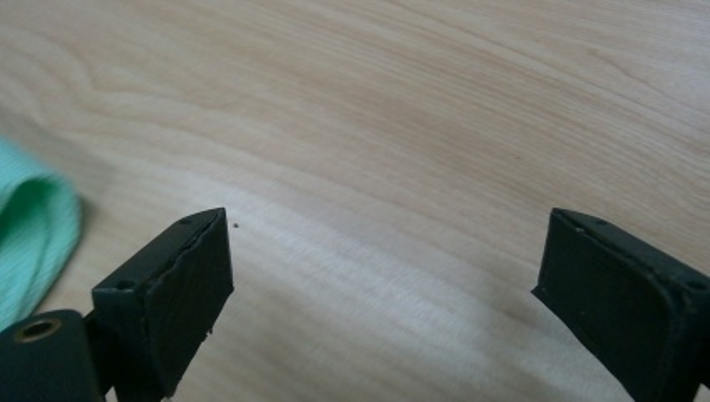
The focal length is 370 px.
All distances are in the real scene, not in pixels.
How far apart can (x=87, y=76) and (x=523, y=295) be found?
8.03 inches

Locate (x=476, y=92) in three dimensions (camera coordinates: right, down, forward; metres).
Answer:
(0.049, -0.043, 0.146)

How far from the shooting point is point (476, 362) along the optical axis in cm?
10.7

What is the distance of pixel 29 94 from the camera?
16.5cm

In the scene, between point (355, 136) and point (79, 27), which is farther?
point (79, 27)

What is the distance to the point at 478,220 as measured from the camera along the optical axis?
0.409 feet

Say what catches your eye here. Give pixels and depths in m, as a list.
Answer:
- cloth (27, 226): 0.129 m

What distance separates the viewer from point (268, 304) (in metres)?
0.12

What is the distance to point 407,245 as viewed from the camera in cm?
12.3

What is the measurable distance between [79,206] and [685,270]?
0.18 metres

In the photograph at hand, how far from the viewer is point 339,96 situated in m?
0.15

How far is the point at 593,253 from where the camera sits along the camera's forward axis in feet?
0.24

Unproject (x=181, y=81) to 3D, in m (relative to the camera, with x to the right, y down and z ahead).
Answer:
(-0.077, -0.053, 0.161)

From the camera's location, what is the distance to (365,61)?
0.16 metres

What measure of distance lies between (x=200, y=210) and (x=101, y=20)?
12.7 centimetres

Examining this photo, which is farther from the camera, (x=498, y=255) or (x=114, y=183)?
(x=114, y=183)

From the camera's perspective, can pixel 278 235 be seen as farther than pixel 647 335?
Yes

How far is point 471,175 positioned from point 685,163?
75 mm
